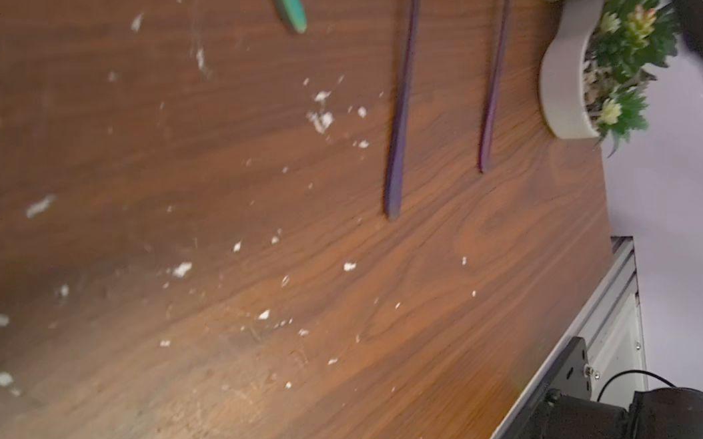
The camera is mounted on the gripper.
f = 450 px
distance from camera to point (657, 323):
57.4 centimetres
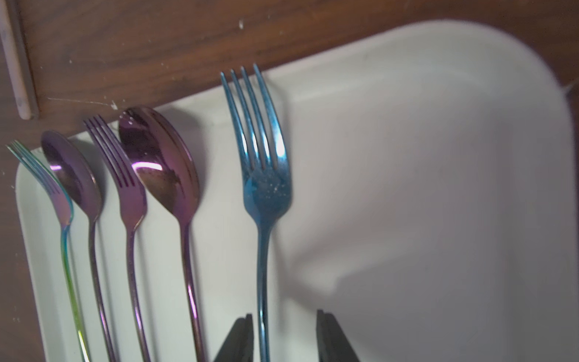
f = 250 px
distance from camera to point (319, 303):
10.7 centimetres
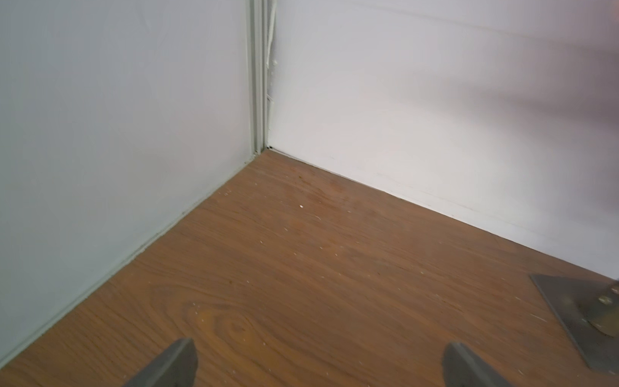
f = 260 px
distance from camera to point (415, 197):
55.2 centimetres
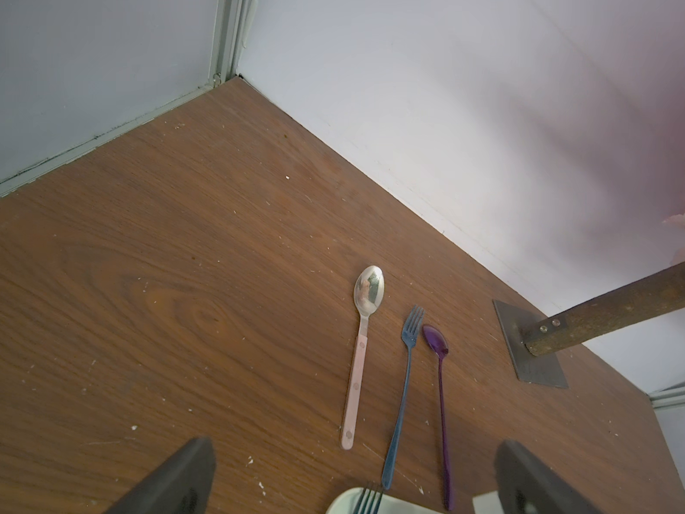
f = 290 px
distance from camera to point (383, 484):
27.9 centimetres
